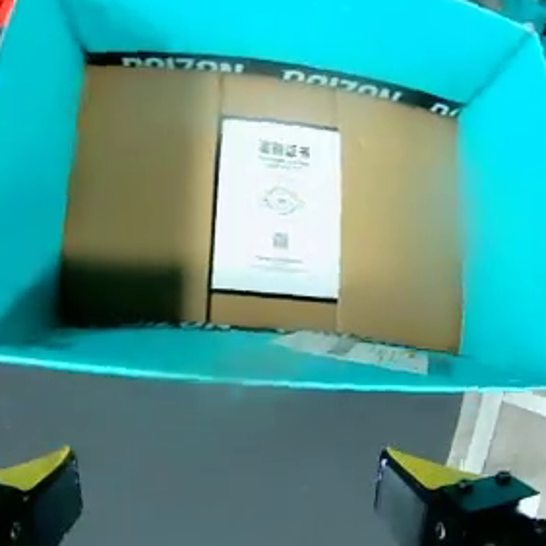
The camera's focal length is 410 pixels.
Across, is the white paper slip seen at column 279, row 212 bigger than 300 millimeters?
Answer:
no
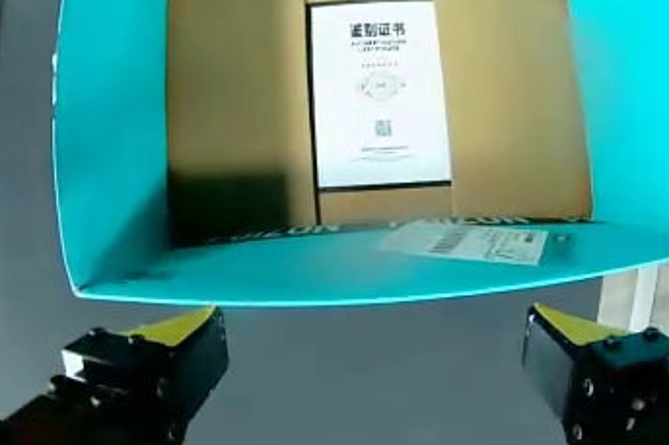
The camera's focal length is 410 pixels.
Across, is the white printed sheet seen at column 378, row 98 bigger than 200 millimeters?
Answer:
no
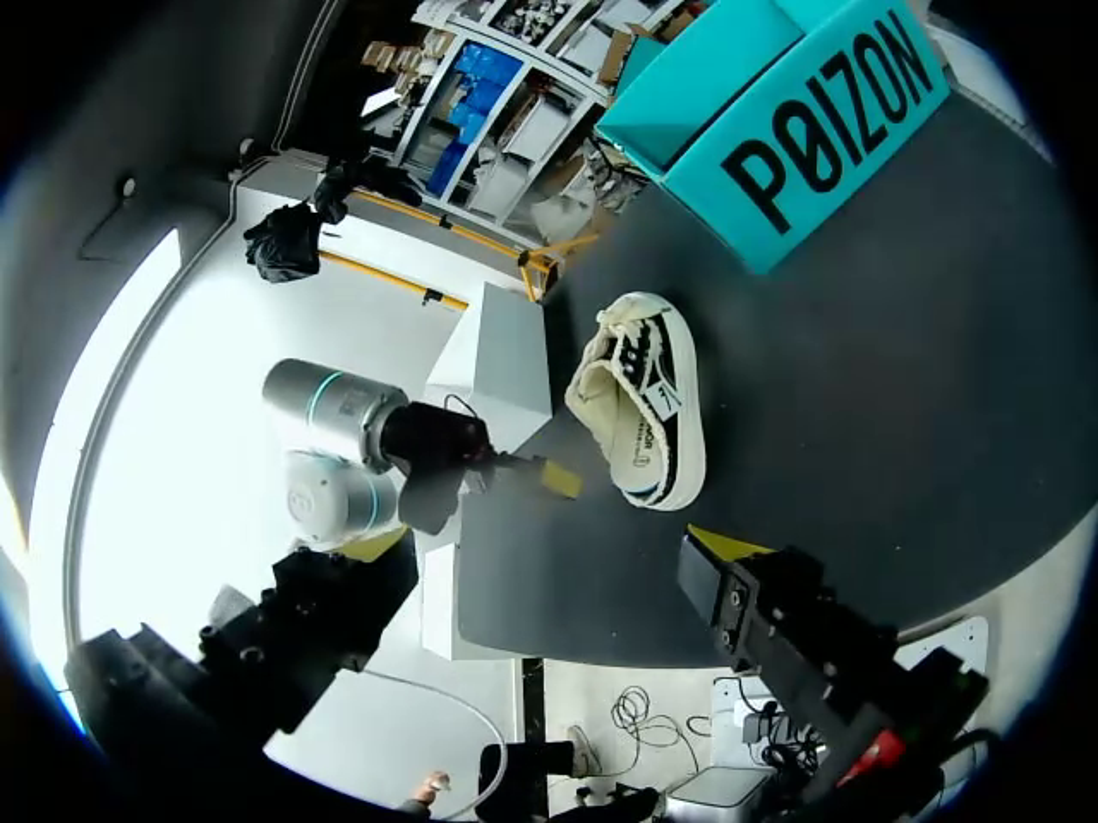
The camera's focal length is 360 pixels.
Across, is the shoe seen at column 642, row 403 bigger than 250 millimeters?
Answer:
no
